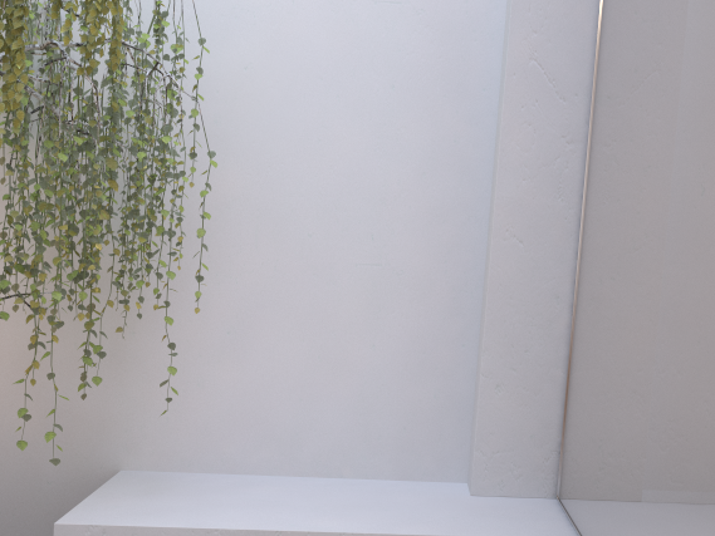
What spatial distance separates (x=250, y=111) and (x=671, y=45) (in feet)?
5.46

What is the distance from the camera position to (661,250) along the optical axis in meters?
2.29

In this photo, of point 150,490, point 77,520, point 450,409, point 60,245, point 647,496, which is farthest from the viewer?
point 450,409

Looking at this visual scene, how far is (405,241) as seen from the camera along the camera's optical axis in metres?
3.64

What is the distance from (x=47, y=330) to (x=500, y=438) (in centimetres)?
154

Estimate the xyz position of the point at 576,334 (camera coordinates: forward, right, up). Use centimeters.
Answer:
(334, 71, -21)

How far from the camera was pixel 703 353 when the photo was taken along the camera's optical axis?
1.90 m

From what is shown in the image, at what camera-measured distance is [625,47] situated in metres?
2.93

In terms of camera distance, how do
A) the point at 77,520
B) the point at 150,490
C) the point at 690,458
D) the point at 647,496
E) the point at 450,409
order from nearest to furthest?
the point at 690,458, the point at 647,496, the point at 77,520, the point at 150,490, the point at 450,409

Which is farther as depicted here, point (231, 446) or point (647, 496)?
point (231, 446)

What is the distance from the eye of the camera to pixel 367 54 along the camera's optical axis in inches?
143

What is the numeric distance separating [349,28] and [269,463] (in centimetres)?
149

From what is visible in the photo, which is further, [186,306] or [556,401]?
[186,306]

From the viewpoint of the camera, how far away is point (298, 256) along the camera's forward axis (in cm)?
366

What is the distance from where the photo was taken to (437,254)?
3634 millimetres

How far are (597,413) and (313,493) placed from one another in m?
1.02

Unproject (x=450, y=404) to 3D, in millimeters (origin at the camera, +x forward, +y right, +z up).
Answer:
(3643, 330, -475)

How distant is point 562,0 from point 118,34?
138 cm

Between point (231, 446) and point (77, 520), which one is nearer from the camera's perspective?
point (77, 520)

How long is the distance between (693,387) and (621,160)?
104 cm

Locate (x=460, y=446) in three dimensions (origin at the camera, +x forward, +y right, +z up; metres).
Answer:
(3.64, 0.37, -0.62)

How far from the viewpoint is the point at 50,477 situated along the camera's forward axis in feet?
12.2

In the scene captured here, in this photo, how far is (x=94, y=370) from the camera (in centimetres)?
369
